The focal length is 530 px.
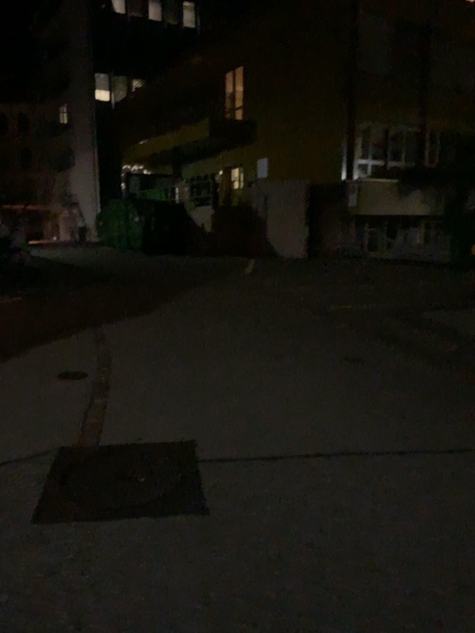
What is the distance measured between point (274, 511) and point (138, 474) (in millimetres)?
815

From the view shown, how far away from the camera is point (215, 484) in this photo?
2.90 m

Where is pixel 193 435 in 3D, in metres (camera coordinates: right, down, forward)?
(-0.29, 0.84, 3.56)

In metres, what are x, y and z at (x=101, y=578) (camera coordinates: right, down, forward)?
(-0.54, 1.08, 2.13)

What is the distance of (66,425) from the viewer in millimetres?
3664

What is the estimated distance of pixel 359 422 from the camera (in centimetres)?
384

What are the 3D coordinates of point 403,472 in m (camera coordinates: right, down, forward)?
(0.98, 0.96, 3.11)

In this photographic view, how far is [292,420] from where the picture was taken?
3850mm

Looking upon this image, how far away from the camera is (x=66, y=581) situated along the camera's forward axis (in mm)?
2113

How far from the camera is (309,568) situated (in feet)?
7.31

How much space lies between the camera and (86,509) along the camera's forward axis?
8.57 feet

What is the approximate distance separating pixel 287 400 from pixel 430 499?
1.55 metres

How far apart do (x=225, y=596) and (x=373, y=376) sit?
9.94 ft

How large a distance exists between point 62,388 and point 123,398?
1.84ft

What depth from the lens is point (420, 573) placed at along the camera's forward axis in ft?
7.26

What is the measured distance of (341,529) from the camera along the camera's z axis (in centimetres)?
251
